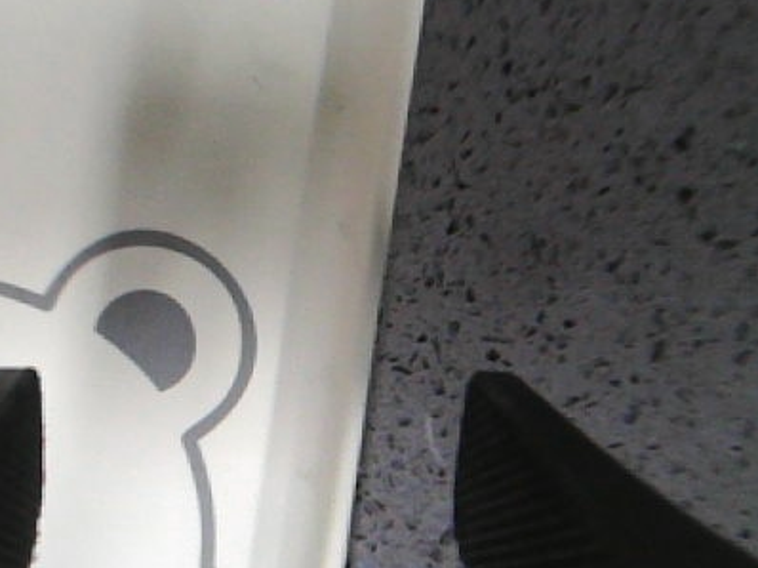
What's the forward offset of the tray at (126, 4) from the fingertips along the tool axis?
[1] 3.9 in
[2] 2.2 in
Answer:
2
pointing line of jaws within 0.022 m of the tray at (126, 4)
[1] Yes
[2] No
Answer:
2
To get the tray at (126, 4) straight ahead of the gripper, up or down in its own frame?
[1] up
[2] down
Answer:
1
